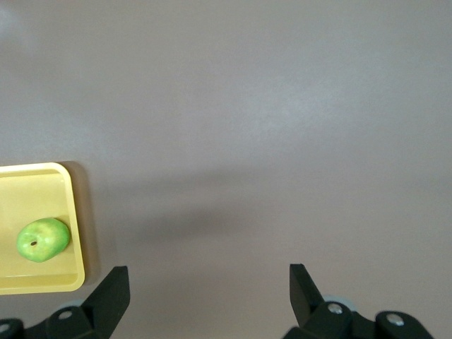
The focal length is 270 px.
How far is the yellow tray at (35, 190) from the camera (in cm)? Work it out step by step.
True size ≈ 26.2 cm
Edge pixels: (35, 164), (42, 291)
Size in the image = √((42 − 35)² + (291 − 164)²) = 127 px
Distance from the camera = focal length × true size / size in the image = 270 × 26.2 / 127 = 55.7 cm
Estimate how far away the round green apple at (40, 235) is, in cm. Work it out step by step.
True size ≈ 7.6 cm
Edge pixels: (33, 221), (51, 257)
Size in the image = √((51 − 33)² + (257 − 221)²) = 40 px
Distance from the camera = focal length × true size / size in the image = 270 × 7.6 / 40 = 51.3 cm
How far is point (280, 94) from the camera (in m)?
0.500
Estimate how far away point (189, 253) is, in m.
0.551
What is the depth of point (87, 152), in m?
0.542
